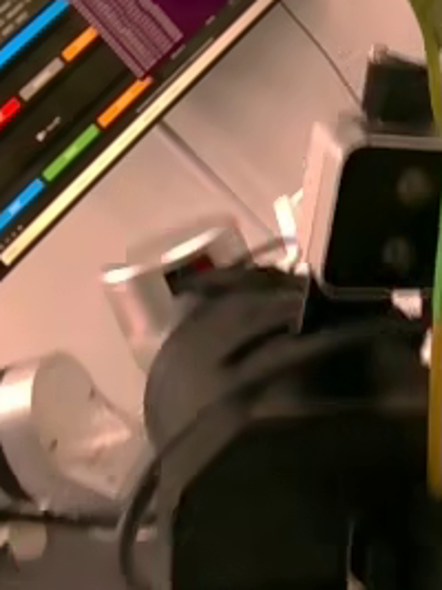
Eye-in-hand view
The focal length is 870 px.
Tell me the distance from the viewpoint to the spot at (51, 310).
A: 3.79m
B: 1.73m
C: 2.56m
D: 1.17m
C
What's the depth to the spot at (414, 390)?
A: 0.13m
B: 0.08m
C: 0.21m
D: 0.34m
C
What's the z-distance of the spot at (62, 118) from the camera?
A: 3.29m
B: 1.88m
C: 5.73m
B
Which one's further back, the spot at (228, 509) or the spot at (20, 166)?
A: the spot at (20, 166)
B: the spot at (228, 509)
A
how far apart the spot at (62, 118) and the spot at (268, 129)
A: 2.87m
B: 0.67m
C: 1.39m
B
